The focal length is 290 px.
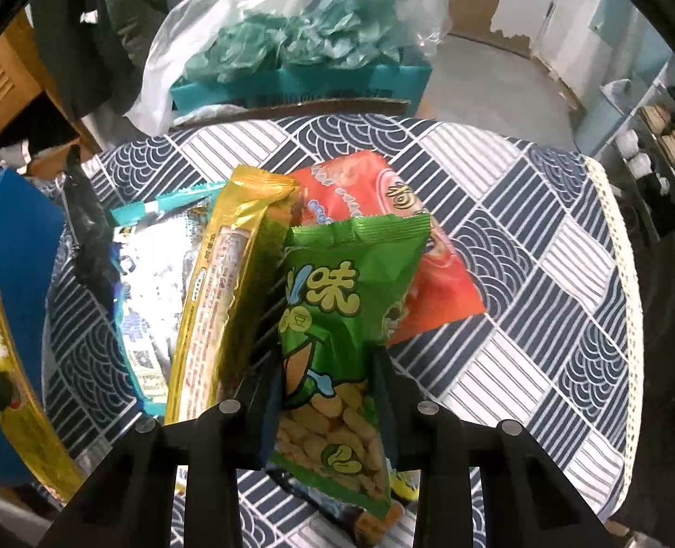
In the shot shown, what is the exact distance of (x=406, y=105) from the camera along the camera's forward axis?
340 mm

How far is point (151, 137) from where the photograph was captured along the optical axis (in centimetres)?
21.4

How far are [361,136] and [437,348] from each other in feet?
0.564

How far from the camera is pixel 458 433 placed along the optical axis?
0.063 meters

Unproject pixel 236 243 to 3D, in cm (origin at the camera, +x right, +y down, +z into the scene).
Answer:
(-4.5, -1.4, 12.2)

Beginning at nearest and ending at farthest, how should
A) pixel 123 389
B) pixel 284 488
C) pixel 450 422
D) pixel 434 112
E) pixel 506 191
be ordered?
pixel 450 422, pixel 284 488, pixel 123 389, pixel 506 191, pixel 434 112

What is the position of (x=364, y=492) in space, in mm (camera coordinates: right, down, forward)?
(12, 94, 96)

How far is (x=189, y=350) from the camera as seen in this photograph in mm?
119

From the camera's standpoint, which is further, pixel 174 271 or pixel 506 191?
pixel 506 191

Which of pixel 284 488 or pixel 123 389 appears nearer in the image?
pixel 284 488

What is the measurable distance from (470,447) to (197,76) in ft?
1.309

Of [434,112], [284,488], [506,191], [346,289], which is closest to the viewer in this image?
[346,289]

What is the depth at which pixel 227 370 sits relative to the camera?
124 mm

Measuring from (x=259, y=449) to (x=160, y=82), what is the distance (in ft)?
1.389

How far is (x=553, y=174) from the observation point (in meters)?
0.204

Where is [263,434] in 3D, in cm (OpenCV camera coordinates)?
(-2.1, 4.5, 6.9)

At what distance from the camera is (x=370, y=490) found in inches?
3.79

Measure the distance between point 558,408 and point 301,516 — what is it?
0.210 metres

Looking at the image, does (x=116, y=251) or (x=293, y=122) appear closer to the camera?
(x=116, y=251)

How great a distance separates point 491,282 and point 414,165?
4.31 inches

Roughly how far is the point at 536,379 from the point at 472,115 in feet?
2.872

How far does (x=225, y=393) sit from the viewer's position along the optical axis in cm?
12.4

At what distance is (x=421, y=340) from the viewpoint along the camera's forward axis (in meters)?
0.186
